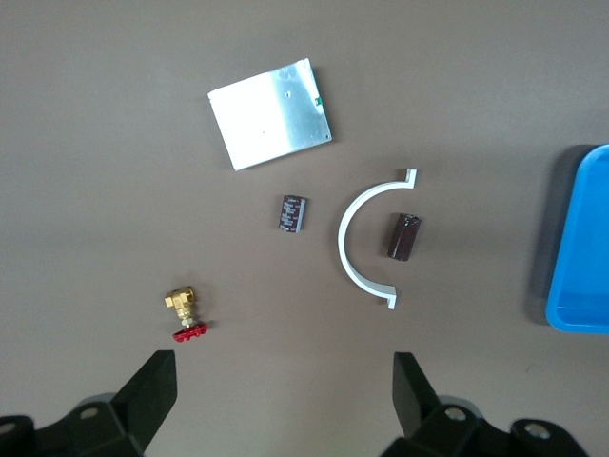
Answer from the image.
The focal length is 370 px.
Suppose a toy car drives from the dark brown capacitor near column 402, row 236 straight to the photo's right side. Does it have to cross the middle of the photo? Format: JSON
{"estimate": "no"}
With a horizontal ruler's zero at the left edge of the photo, which has the larger reading, the black capacitor near column 292, row 212 or the dark brown capacitor near column 402, row 236? Format: JSON
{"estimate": "the dark brown capacitor"}
